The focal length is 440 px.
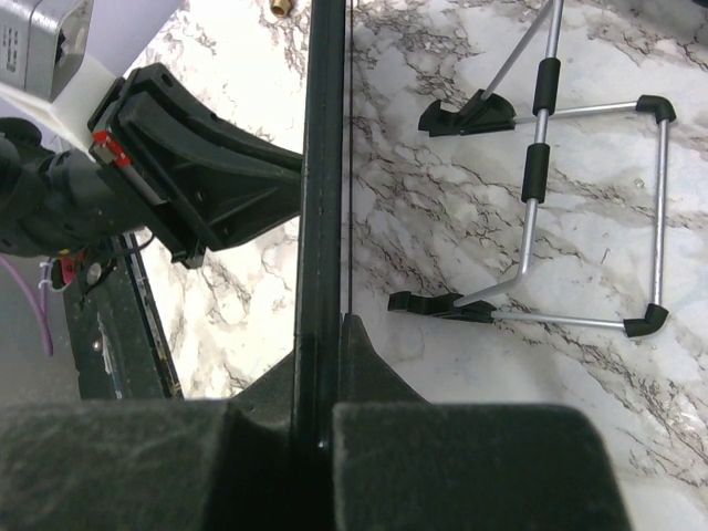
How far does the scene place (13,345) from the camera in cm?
64.2

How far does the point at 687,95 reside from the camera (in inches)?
10.88

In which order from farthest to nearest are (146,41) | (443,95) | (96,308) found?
(146,41)
(96,308)
(443,95)

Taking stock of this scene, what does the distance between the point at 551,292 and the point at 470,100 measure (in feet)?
0.508

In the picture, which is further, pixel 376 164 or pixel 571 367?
pixel 376 164

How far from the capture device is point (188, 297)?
47.0 centimetres

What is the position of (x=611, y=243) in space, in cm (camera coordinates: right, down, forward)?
(16.3, -1.5, 27.5)

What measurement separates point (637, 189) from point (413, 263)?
159 mm

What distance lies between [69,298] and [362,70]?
49.7cm

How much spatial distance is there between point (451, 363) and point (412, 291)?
6.3cm

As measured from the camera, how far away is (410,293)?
13.18 inches

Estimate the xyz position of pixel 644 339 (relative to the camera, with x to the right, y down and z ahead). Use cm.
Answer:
(16.9, 4.2, 25.2)

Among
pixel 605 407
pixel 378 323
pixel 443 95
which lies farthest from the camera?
pixel 443 95

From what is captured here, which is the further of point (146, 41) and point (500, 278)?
point (146, 41)

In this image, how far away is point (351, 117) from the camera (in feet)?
1.385

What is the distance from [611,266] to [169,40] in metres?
0.690

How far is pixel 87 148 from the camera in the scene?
20.6 centimetres

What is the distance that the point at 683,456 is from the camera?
0.229 metres

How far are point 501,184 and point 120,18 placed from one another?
69.7cm

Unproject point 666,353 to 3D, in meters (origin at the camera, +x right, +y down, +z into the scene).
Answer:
(0.177, 0.049, 0.245)

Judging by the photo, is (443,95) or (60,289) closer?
(443,95)

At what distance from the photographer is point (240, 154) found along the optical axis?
25.7 centimetres

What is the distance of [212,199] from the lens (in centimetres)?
25.7
